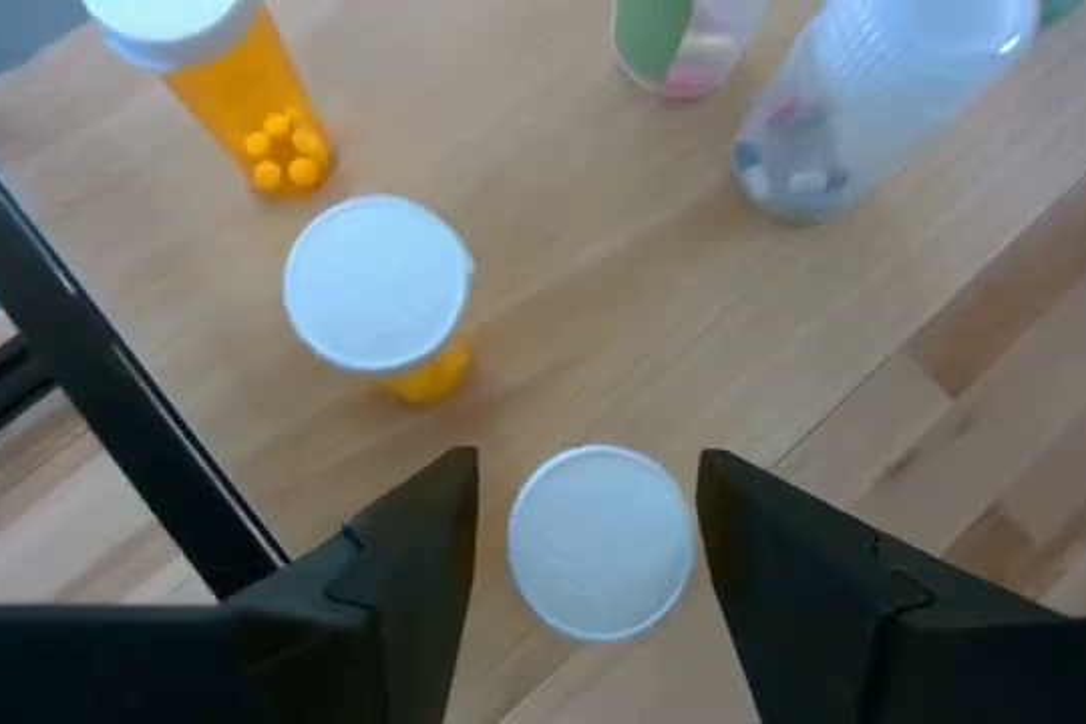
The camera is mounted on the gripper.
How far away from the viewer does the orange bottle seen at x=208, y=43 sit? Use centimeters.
It's roughly 10.2 centimeters from the lens.
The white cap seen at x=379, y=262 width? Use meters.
Somewhere near 0.026 meters.
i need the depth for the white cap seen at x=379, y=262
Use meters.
Depth: 0.094 meters.
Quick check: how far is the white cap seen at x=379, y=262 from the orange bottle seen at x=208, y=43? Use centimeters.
I'd say 4.7 centimeters.
